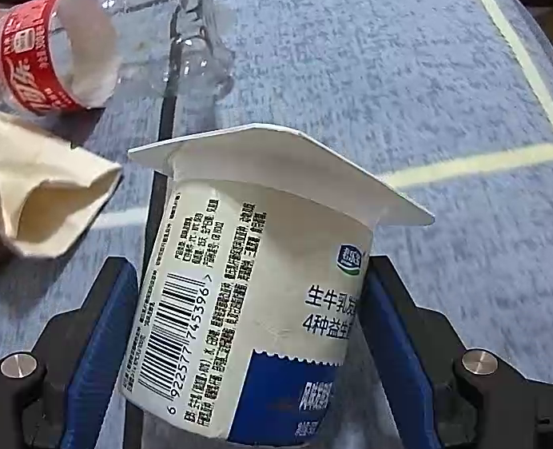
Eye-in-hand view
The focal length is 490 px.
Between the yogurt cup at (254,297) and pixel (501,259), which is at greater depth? It would be pixel (501,259).
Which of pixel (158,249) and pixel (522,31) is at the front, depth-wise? Looks like pixel (158,249).
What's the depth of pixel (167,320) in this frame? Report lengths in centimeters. It's roughly 9.6 centimetres from the lens.
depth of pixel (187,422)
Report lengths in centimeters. Looks like 9.2 centimetres.
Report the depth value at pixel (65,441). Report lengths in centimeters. 6.7 centimetres.
